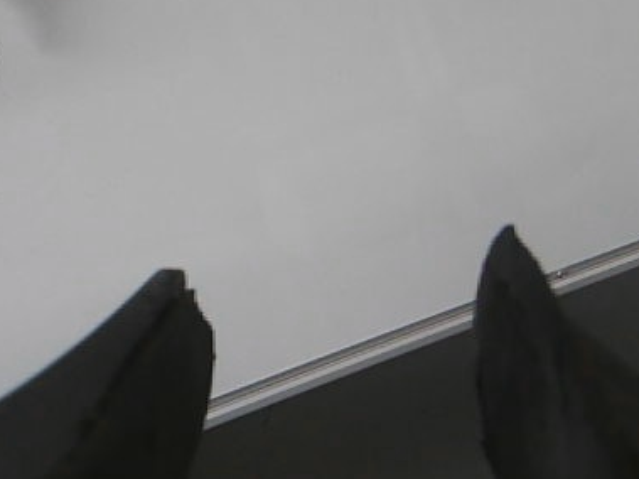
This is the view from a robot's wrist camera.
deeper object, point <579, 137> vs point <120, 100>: point <579, 137>
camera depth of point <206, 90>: 35.4 cm
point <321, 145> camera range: 38.5 cm
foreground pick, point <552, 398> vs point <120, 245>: point <552, 398>
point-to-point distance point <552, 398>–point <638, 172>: 39.5 cm
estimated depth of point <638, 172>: 45.1 cm
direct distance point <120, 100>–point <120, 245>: 7.4 cm
